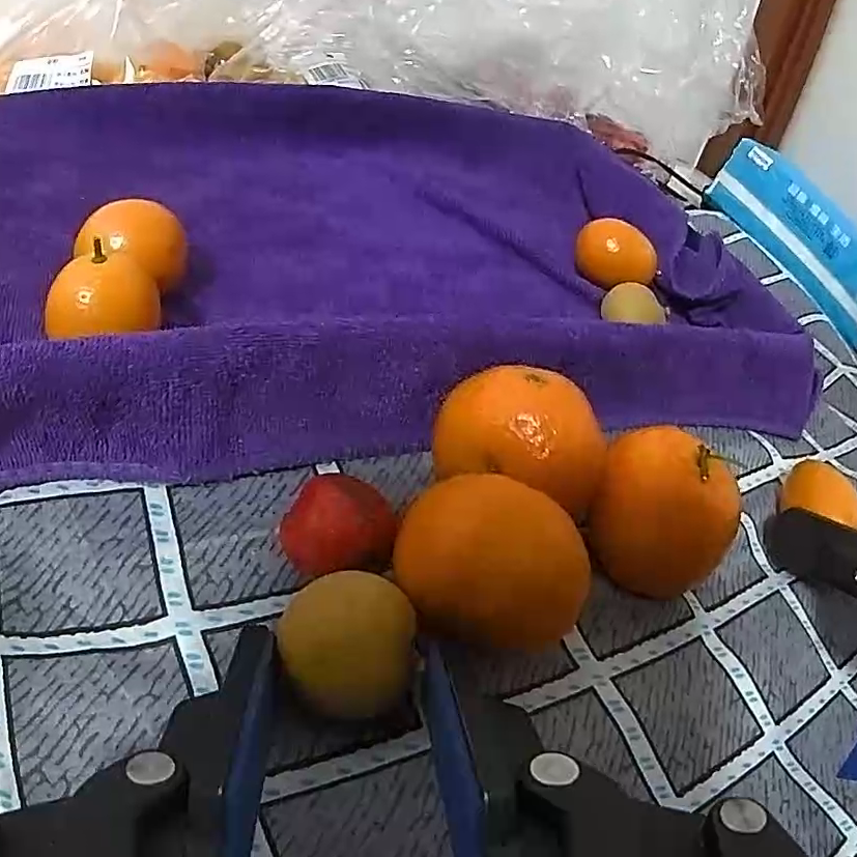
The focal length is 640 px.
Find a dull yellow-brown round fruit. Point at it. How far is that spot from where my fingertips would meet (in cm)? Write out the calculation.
Where the fingertips would meet: pixel (347, 656), depth ≈ 13.1 cm
Dull yellow-brown round fruit: pixel (349, 627), depth ≈ 11.0 cm
Forward = object depth - fingertip depth = 11.0 - 13.1 = -2.1 cm
Right of the fingertips ≈ 0.0 cm
Down from the fingertips ≈ -1.1 cm
Straight-line distance = √(forward² + right² + down²) = √((-2.1)² + 0.0² + (-1.1)²) = 2.4 cm
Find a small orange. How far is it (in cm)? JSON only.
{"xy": [516, 421], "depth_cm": 13.7}
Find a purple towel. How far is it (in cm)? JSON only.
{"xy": [378, 248], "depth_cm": 23.3}
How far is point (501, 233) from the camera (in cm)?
26.0
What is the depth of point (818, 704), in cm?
13.8
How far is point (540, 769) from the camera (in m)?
0.07
